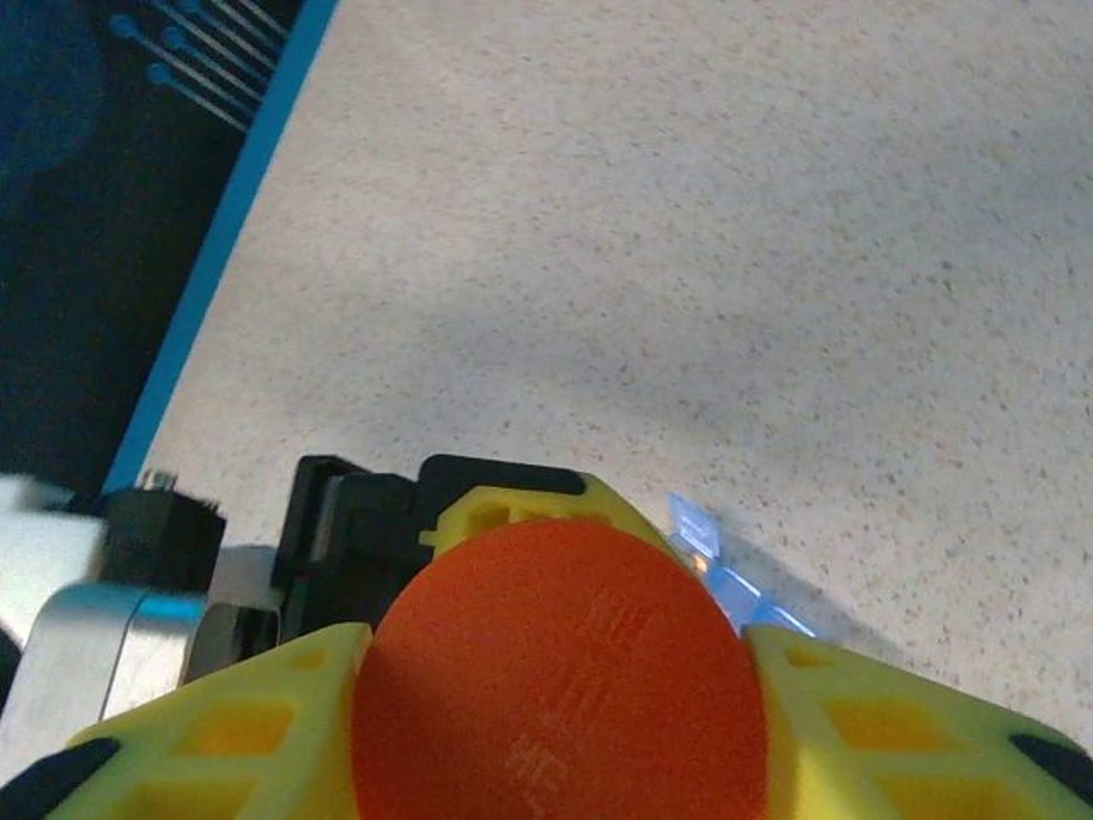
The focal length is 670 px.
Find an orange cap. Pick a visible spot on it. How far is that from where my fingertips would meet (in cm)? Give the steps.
Where the fingertips would meet: at (558, 665), depth ≈ 9.3 cm
Orange cap: at (555, 673), depth ≈ 7.3 cm
Forward = object depth - fingertip depth = 7.3 - 9.3 = -2.0 cm
Right of the fingertips ≈ -0.1 cm
Down from the fingertips ≈ -0.7 cm
Distance = √(forward² + right² + down²) = √((-2.0)² + (-0.1)² + (-0.7)²) = 2.1 cm
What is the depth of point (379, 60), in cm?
59.9
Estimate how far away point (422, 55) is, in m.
0.57
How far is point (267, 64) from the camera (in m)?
0.70
